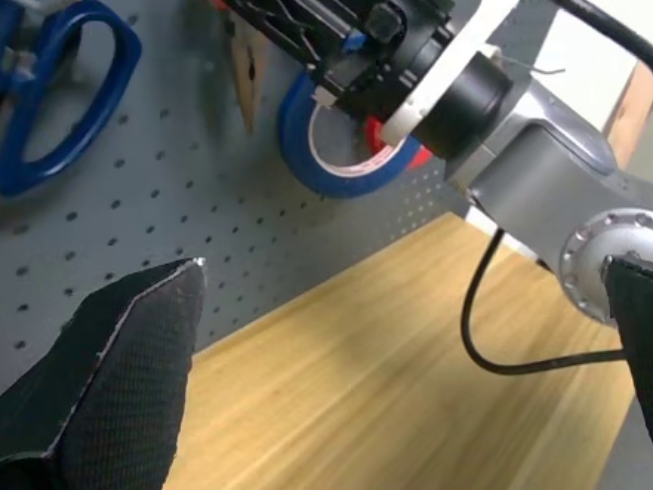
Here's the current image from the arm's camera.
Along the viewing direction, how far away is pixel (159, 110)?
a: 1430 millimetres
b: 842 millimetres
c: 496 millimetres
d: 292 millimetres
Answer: d
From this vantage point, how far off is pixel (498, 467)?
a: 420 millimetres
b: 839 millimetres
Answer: a
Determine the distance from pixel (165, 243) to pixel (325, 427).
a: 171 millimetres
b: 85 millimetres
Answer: a
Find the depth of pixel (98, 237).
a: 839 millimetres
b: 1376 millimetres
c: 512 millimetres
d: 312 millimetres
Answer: d
